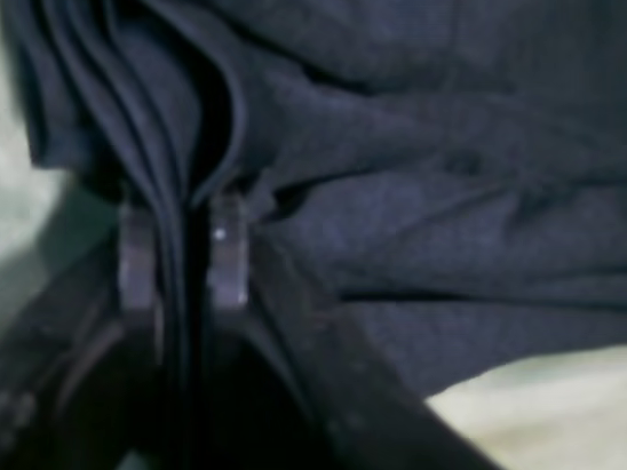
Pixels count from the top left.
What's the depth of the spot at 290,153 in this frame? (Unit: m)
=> Approximately 0.133 metres
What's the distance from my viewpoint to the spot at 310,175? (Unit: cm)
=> Approximately 13.6 centimetres
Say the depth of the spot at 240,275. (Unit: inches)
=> Approximately 3.5 inches
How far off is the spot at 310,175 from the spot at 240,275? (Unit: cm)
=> Approximately 5.2 centimetres
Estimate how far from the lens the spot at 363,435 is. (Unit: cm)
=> Approximately 6.6 centimetres
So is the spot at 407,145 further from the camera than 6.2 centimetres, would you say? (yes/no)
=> Yes
